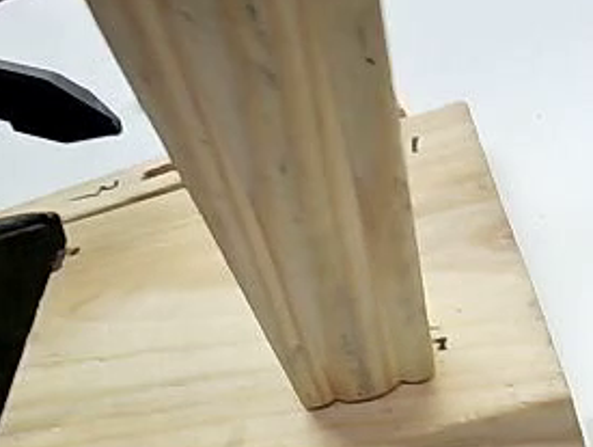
**Question:** What's the distance between the point at column 130, row 229 and the point at column 591, row 422? (Unit: cm)
**Answer:** About 19.5 cm.

**Question:** what's the real distance the point at column 516, row 335 to the leg seen at column 233, row 9
(Unit: cm)
**Answer:** About 11.6 cm.

**Question:** Which one's further back, the point at column 591, row 422 or the leg seen at column 233, row 9?
**Answer:** The point at column 591, row 422.

**Question:** which one closer to camera, the point at column 333, row 279 or the point at column 115, row 1?
**Answer:** The point at column 115, row 1.

**Question:** Estimate how far from the lens the point at column 130, row 229 is. (Unit: cm)
**Answer:** About 28.6 cm.

**Question:** Check if the point at column 516, row 335 is closer to camera than the point at column 87, row 357. Answer yes or no.
**Answer:** Yes.

**Question:** Quick one: depth of the point at column 440, row 78? (Unit: cm)
**Answer:** About 32.0 cm.

